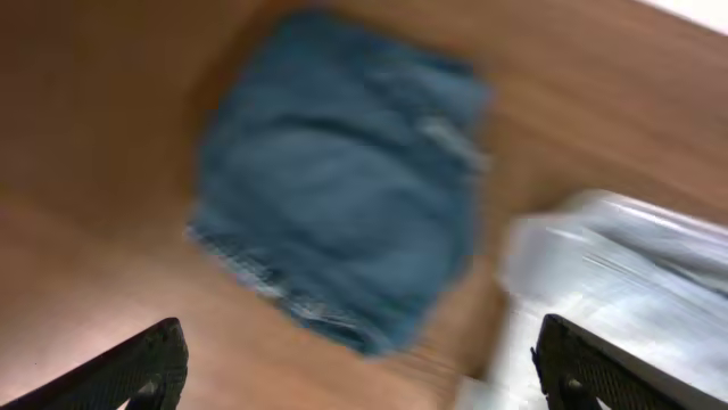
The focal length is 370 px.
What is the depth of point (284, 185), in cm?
29.7
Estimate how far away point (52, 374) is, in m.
0.379
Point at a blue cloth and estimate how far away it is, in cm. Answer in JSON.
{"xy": [334, 215], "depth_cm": 29.6}
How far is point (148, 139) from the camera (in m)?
0.364
